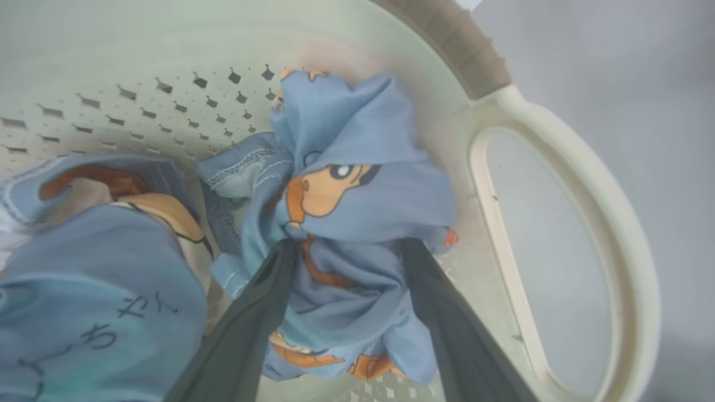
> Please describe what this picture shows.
Two dark gripper fingers reach toward crumpled blue fabric with cartoon prints, which lies in a pale perforated container beside another bundle of blue fabric.
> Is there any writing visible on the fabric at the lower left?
Yes, there are dark characters on the fabric at the lower left.
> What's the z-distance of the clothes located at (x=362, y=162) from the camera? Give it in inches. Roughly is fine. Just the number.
3
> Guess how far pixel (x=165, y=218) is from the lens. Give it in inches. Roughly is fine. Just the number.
4
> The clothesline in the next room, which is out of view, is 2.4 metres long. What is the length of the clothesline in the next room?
The clothesline is 2.4 metres long.
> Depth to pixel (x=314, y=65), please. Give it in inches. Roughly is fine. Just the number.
3
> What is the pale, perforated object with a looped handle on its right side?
A laundry basket
